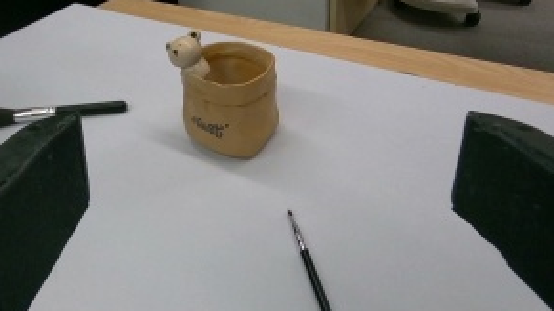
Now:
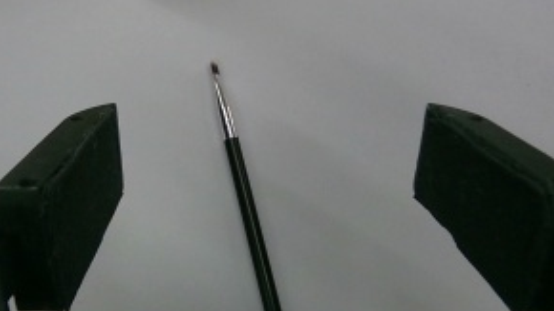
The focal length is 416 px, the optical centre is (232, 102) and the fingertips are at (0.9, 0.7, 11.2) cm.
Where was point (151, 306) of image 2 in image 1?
out of view
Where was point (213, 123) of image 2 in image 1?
[291, 243]
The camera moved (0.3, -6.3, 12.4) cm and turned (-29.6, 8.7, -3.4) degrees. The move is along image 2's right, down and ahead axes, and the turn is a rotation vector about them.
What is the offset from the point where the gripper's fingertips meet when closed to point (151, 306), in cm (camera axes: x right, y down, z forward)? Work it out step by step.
Same point in image 1: out of view, so can't triangulate
Estimated depth ≈ 14.0 cm
Right of the camera = (x - centre x) × depth / focal length = (151 - 232) × 14.0 / 416 = -2.7 cm
Down from the camera = (y - centre y) × depth / focal length = (306 - 102) × 14.0 / 416 = 6.9 cm
From the fingertips = (right, down, depth) - fingertips = (-2.7, 6.9, 14.0) - (0.9, 0.7, 11.2) = (-3.6, 6.2, 2.8) cm
Between the fingers? no
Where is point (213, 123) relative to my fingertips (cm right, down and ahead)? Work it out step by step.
Same point in image 1: (291, 243)
Lens distortion: small
Without the rotation = (291, 243) rotated by (29.6, -8.7, 3.4) degrees = (223, 23)
Shift in y = 23 - 123 = -100 px
Pixels from centre = 23 - 102 = -79 px
Depth = (focal length × move down - pixels from centre × move ahead) / shift = (416 × (-6.3) - (-79) × 12.4) / (-100) = (-2620.8 - (-979.6)) / (-100) = -1641.2 / (-100) = 16.4 cm
Right of the camera = (x - centre x) × depth / focal length = (213 - 232) × 16.4 / 416 = -0.7 cm
Down from the camera = (y - centre y) × depth / focal length = (123 - 102) × 16.4 / 416 = 0.8 cm
From the fingertips = (right, down, depth) - fingertips = (-0.7, 0.8, 16.4) - (0.9, 0.7, 11.2) = (-1.6, 0.1, 5.2) cm
Between the fingers? no
